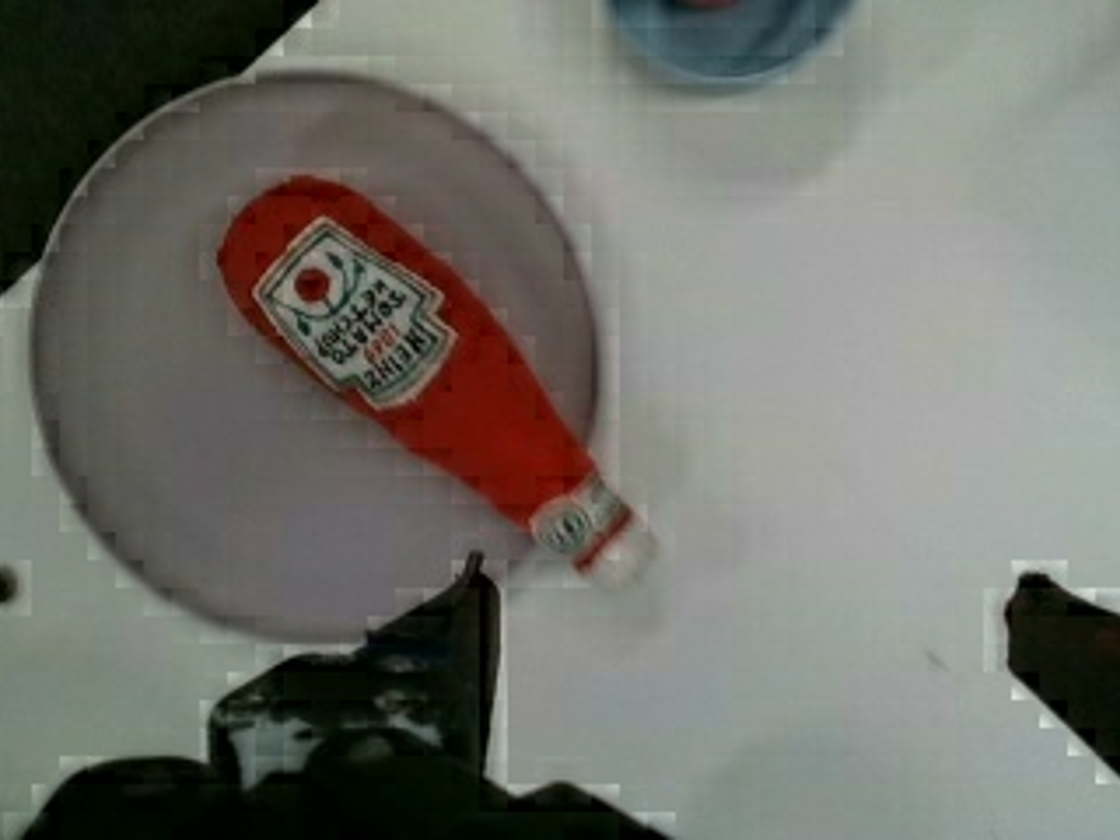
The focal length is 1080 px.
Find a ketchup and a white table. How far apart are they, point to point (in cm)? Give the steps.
Ketchup: at (428, 386), depth ~ 41.9 cm
White table: at (901, 351), depth ~ 46.6 cm
Offset across the image ~ 20.0 cm
Depth offset = 46.6 - 41.9 = 4.7 cm
Distance = sqrt(offset across the image**2 + depth offset**2) = sqrt(20.0**2 + 4.7**2) = 20.5 cm
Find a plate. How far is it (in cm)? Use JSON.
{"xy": [218, 474], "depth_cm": 44.4}
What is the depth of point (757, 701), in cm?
45.7
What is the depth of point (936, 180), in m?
0.472
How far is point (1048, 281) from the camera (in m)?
0.473
